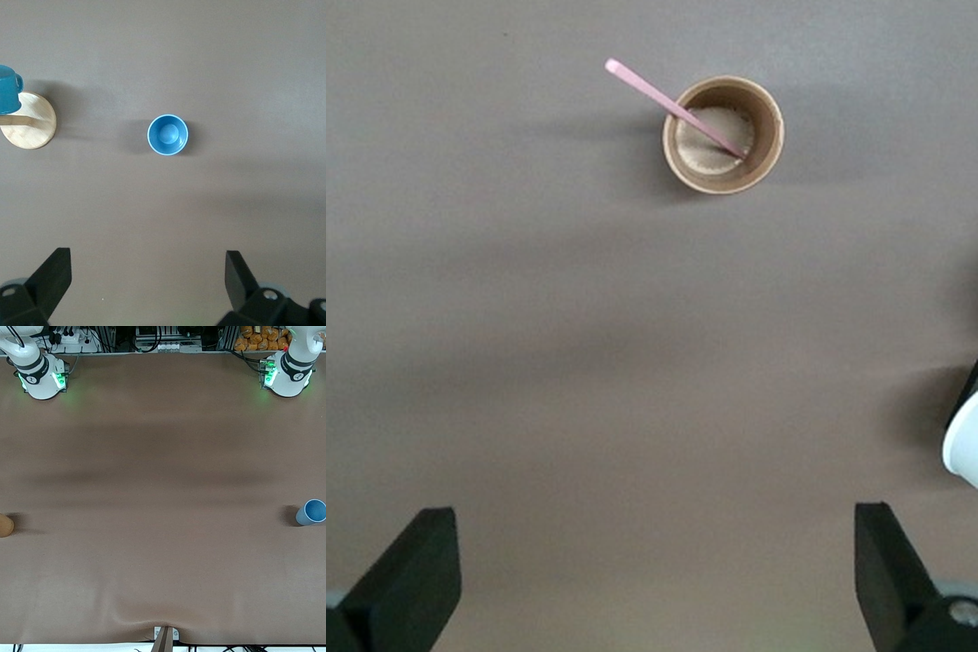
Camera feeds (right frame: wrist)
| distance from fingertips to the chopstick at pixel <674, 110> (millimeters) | 325 |
